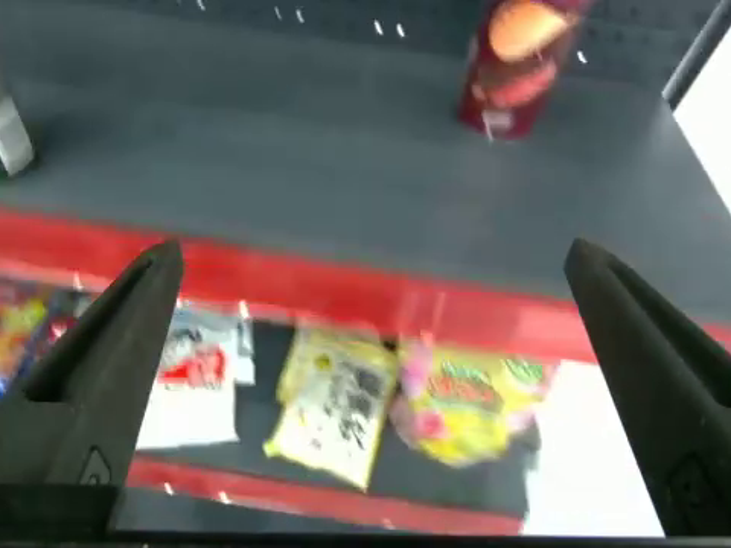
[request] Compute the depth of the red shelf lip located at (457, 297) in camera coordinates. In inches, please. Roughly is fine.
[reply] 11 inches.
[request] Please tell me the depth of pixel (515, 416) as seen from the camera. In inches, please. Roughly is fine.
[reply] 23 inches.
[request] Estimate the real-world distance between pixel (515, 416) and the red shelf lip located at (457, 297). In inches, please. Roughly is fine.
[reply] 14 inches.
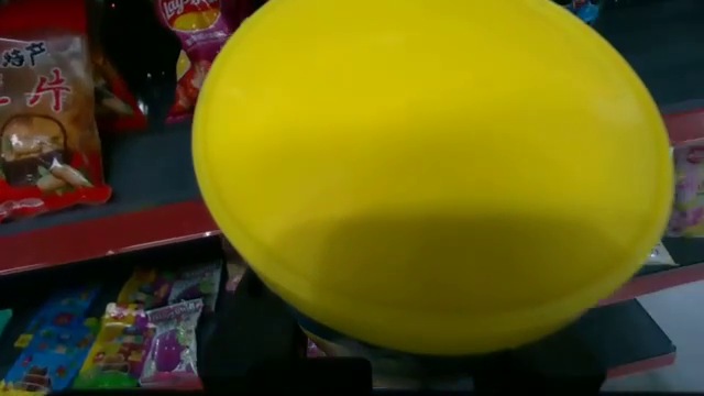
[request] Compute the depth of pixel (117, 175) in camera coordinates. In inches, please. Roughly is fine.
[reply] 15 inches.
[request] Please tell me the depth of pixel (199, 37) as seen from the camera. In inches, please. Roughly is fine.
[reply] 17 inches.
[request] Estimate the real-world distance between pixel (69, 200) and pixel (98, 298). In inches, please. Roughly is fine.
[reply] 21 inches.
